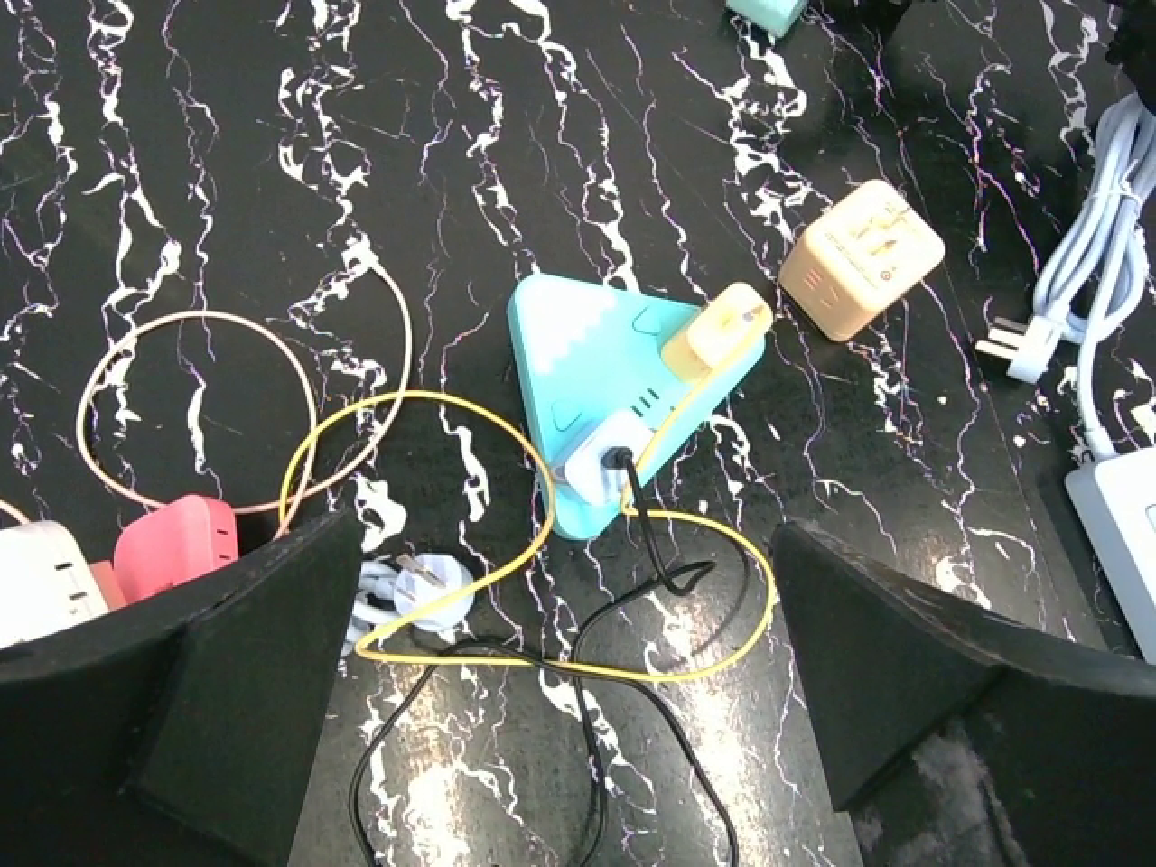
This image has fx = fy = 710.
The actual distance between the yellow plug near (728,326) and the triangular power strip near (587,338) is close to 7 cm.
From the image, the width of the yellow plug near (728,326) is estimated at 3 cm.
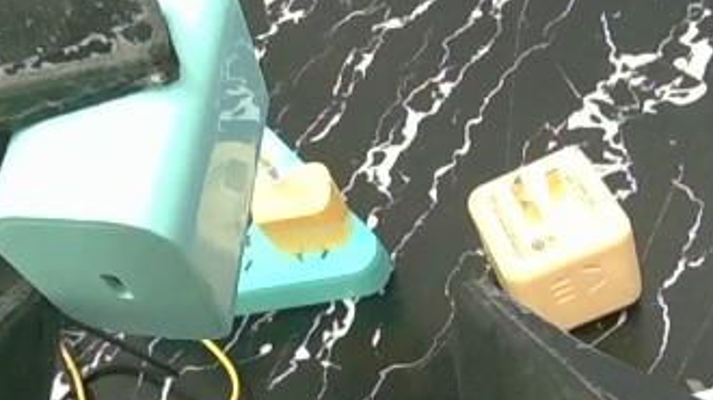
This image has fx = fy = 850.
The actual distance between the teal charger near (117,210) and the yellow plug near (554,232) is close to 30 cm.
